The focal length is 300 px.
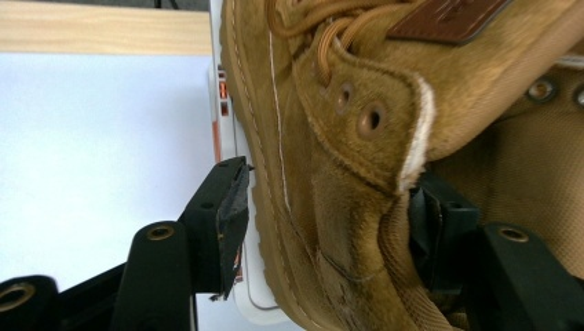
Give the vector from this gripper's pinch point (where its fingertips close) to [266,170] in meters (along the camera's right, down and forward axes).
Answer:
(-0.024, -0.005, 0.050)

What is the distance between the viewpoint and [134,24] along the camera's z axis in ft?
1.198

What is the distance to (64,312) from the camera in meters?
0.061

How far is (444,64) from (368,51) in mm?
35

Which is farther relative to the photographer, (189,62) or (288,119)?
(189,62)

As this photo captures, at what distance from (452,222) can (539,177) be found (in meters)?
0.062

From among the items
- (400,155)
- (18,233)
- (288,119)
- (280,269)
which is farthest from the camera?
(18,233)

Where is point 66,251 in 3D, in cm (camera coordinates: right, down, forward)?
(-23.9, 9.1, 31.4)

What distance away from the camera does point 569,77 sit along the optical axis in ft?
0.328

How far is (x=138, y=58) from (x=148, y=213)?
18.2 cm

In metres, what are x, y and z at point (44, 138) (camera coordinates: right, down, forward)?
(-0.266, -0.029, 0.319)

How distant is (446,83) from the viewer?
6.9 cm

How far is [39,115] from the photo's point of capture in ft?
1.048

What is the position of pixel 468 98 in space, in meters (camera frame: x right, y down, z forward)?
(0.039, -0.015, 0.065)

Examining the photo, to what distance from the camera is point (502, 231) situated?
7.0cm

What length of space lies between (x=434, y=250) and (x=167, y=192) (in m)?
0.325

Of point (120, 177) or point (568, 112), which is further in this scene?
point (120, 177)

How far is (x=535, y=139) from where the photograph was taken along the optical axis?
10.9cm

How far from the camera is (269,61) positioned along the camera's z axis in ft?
0.498

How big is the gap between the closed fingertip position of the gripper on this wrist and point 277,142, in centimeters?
4.1

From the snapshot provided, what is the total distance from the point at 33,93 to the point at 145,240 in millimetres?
366

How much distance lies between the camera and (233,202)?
3.40 inches

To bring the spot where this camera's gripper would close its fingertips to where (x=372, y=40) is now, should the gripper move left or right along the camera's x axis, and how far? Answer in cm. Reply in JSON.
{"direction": "right", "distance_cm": 1.8}

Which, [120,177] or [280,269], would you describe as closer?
[280,269]

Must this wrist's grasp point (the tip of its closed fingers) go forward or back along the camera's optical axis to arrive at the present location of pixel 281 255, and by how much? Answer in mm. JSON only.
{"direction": "forward", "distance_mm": 43}

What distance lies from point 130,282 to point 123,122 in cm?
33.6

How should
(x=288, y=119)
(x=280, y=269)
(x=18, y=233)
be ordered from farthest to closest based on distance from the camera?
(x=18, y=233) → (x=280, y=269) → (x=288, y=119)
